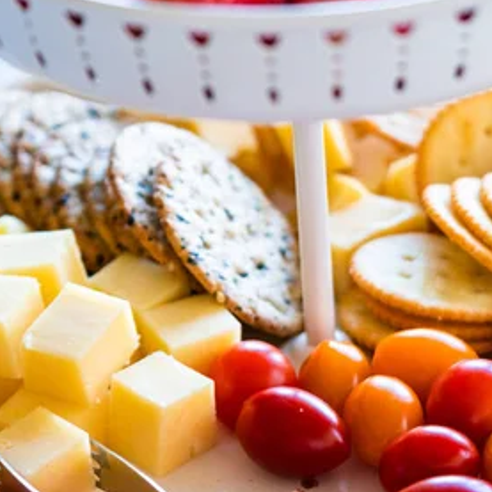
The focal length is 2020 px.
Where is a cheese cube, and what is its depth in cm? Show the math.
Location: (79, 345)
Edges: (34, 391), (121, 301)
Size in pixels = sqrt((121 - 34)^2 + (391 - 301)^2) = 125 px
Real size: about 3.0 cm
Depth = focal length * real size / size in pixels = 2020 * 3.0 / 125 = 48.5 cm
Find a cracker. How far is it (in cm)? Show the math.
Location: (231, 238)
Edges: (123, 132), (295, 333)
Size in pixels = sqrt((295 - 123)^2 + (333 - 132)^2) = 265 px
Real size: about 7.1 cm
Depth = focal length * real size / size in pixels = 2020 * 7.1 / 265 = 54.1 cm
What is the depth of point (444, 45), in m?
0.39
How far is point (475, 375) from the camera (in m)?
0.49
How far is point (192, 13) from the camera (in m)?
0.38
